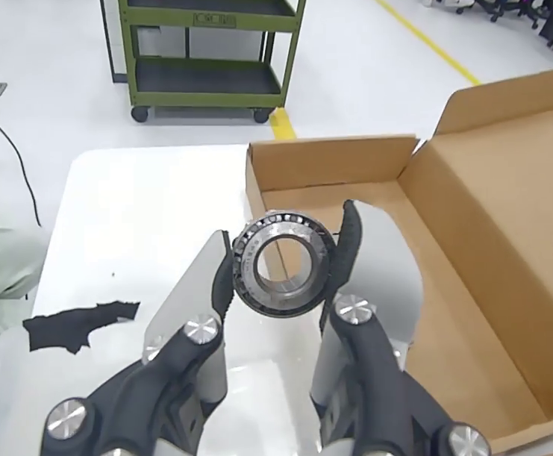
* **viewer distance to pixel x=166, y=368:** 77mm.
* **pixel x=89, y=245 depth (from camera):** 354mm.
* **pixel x=483, y=40 or pixel x=480, y=270 nearer camera:** Pixel x=480, y=270.
* **pixel x=5, y=116 depth (from camera):** 1352mm.
* **pixel x=483, y=40 / pixel x=480, y=270 distance:** 2942mm.
* **pixel x=66, y=272 vs pixel x=334, y=30 closest:** Pixel x=66, y=272.
